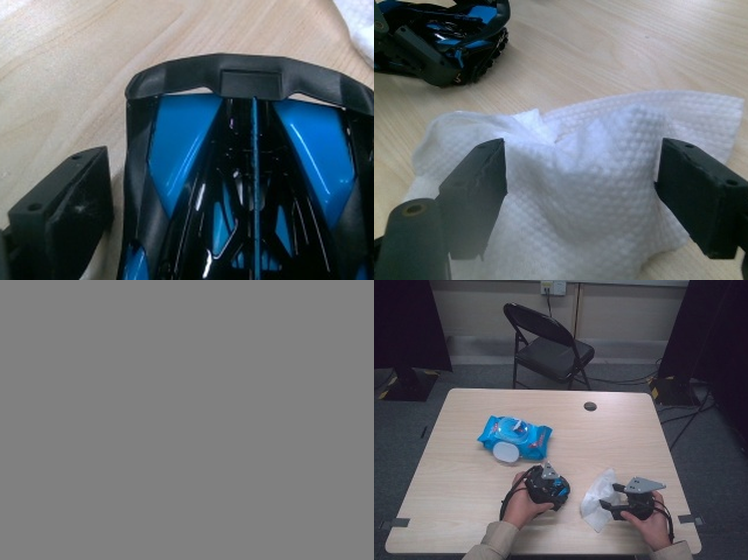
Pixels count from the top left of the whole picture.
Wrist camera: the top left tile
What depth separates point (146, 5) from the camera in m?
0.142

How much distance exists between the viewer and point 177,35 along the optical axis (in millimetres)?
134

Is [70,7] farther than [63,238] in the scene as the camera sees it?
Yes

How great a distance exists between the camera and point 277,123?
7.4 centimetres

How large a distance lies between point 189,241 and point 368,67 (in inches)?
4.41

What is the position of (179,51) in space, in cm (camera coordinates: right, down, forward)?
(-0.3, -3.7, 13.0)

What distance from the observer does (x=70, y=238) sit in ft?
0.222

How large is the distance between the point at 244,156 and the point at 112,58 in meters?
0.081

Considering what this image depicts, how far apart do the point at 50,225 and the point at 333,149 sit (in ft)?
0.209

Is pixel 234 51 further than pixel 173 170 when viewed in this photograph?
Yes

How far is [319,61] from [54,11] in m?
0.118

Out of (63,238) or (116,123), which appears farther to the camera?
(116,123)

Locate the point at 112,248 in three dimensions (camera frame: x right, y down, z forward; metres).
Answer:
(-0.023, 0.033, 0.094)

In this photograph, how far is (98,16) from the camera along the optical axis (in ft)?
0.455

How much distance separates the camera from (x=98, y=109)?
118 millimetres

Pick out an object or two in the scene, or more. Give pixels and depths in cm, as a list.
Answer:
- toy car (251, 208): 6.7 cm

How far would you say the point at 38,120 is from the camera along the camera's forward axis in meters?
0.116

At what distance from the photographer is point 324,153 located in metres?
0.071
